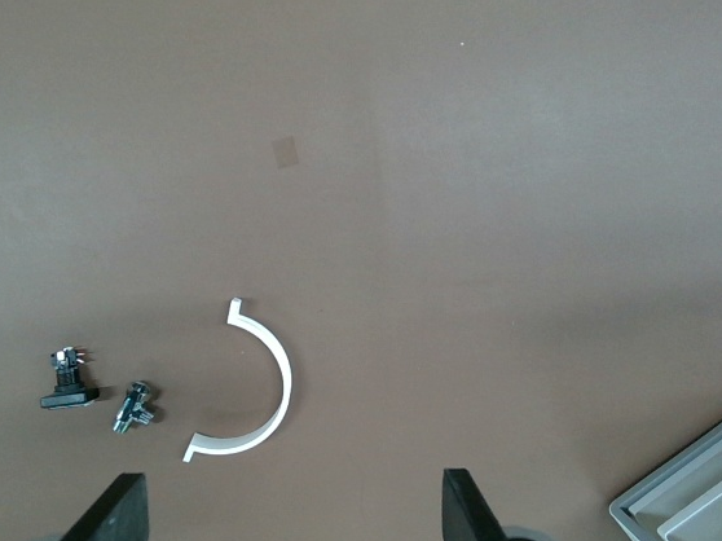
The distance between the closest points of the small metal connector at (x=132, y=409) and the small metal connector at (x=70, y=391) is 0.027 metres.
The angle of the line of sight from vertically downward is 9 degrees.
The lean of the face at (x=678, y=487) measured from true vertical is 32 degrees.
